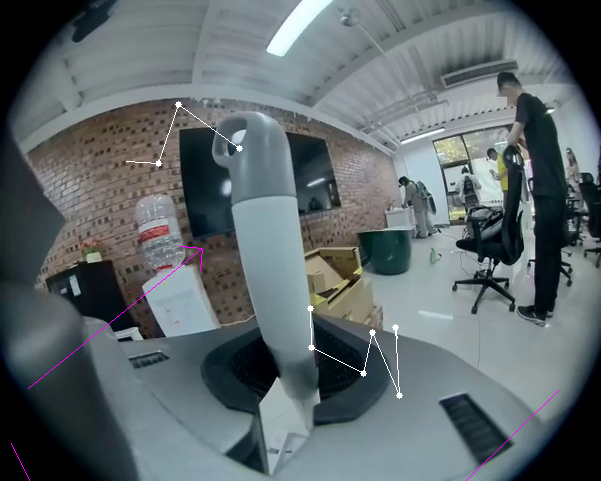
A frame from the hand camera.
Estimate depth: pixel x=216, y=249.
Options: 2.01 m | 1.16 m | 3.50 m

1.16 m

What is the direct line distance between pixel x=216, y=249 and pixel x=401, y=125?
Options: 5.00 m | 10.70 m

5.00 m

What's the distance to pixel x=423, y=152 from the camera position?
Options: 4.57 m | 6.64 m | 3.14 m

3.14 m

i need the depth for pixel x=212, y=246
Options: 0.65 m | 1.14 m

1.14 m

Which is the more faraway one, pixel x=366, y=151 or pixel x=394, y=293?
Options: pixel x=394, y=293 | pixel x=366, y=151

pixel x=366, y=151

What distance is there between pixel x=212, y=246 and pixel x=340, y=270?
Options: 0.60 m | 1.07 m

1.07 m

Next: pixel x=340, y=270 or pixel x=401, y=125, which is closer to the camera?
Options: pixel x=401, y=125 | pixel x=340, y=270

pixel x=340, y=270

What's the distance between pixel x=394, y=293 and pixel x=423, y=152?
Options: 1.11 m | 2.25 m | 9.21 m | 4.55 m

4.55 m

